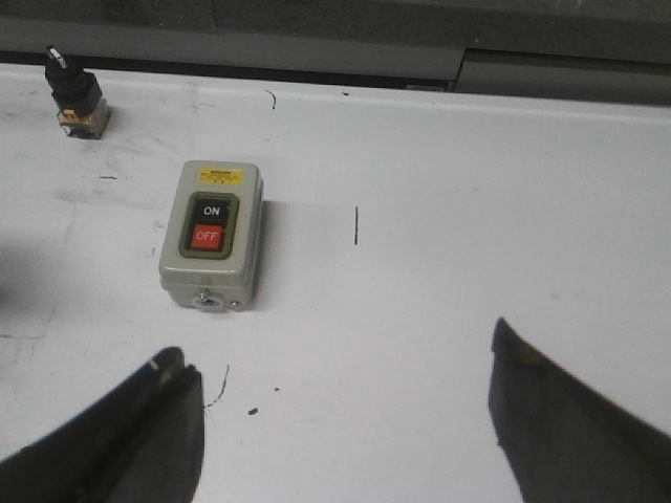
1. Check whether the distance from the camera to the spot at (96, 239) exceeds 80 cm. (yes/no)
No
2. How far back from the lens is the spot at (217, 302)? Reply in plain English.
The distance between the lens and the spot at (217, 302) is 34.9 cm.
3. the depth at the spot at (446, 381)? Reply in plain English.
The distance from the camera to the spot at (446, 381) comes out to 34.3 cm.
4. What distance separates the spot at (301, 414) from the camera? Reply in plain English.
In camera coordinates, the spot at (301, 414) has a depth of 32.7 cm.
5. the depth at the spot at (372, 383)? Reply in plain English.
The picture puts the spot at (372, 383) at a depth of 34.0 cm.
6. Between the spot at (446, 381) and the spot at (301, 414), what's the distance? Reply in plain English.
The spot at (446, 381) and the spot at (301, 414) are 9.8 cm apart.
